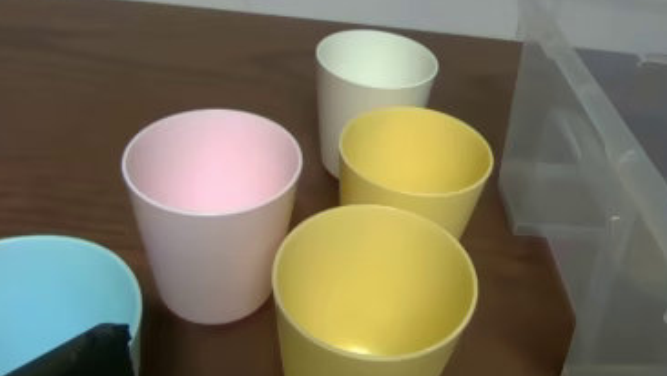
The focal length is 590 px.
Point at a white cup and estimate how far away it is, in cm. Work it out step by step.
Location: (374, 66)
Opposite edges: (319, 104), (427, 99)
Size in pixels = √((427 - 319)² + (104 - 99)²) = 108 px
True size ≈ 6.6 cm
Depth = focal length × true size / size in pixels = 590 × 6.6 / 108 = 36.1 cm
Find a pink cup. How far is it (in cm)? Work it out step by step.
Location: (212, 161)
Opposite edges: (197, 112), (254, 308)
Size in pixels = √((254 - 197)² + (308 - 112)²) = 204 px
True size ≈ 9.7 cm
Depth = focal length × true size / size in pixels = 590 × 9.7 / 204 = 28.1 cm
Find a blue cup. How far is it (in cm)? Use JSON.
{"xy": [13, 294], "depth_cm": 20.8}
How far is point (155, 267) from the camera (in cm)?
26.7
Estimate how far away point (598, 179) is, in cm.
23.2
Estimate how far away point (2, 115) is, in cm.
39.1
